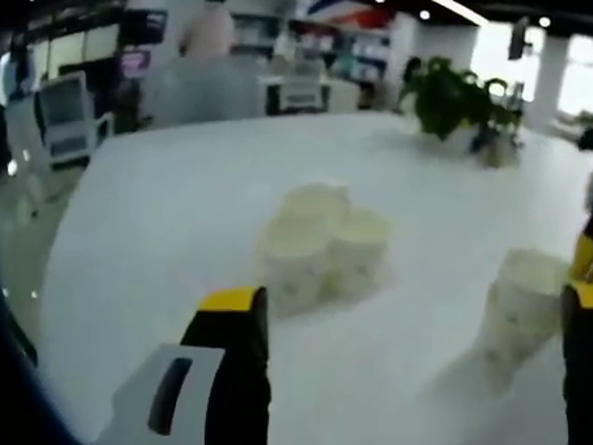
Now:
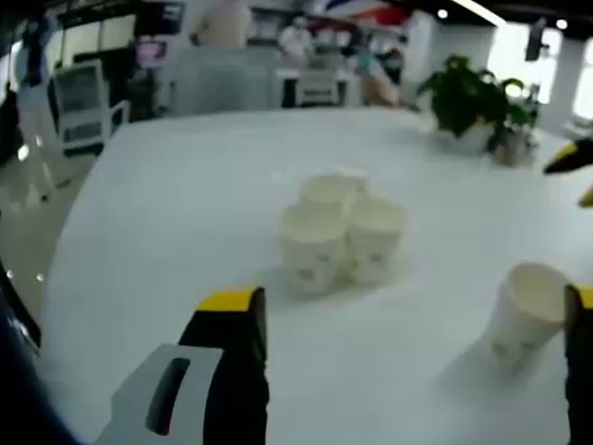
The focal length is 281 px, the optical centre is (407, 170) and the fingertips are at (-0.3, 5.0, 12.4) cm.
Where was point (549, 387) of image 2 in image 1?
[546, 389]
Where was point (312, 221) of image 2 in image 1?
[294, 235]
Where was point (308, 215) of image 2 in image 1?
[291, 230]
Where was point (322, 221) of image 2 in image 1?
[304, 235]
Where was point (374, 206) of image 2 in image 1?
[356, 218]
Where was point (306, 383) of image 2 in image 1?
[299, 396]
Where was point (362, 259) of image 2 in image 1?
[348, 271]
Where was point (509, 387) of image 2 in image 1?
[505, 392]
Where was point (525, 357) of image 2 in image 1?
[520, 361]
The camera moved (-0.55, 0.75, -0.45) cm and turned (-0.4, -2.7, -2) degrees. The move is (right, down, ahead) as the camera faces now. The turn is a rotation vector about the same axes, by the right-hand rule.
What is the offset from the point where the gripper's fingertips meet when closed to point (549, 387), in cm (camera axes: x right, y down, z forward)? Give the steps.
Match in image 1: (546, 389)
Lens distortion: too large to triangulate
Depth by eye ~ 18.4 cm
Right of the camera ~ 13.7 cm
Down from the camera ~ 21.1 cm
From the fingertips = (right, down, depth) - fingertips = (13.7, 21.1, 18.4) - (-0.3, 5.0, 12.4) = (14.0, 16.1, 6.0) cm
Between the fingers? no
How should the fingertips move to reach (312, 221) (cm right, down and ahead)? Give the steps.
Match in image 1: (294, 235)
Lens distortion: small
Without the rotation = (294, 235) rotated by (0.4, 2.7, 2) degrees = (307, 228)
Disparity in y = 228 - 221 = 7 px, too small to triangulate
Depth by eye ~ 25.8 cm
Right of the camera ~ -9.3 cm
Down from the camera ~ 5.0 cm
From the fingertips = (right, down, depth) - fingertips = (-9.3, 5.0, 25.8) - (-0.3, 5.0, 12.4) = (-9.0, 0.0, 13.4) cm
Between the fingers? no
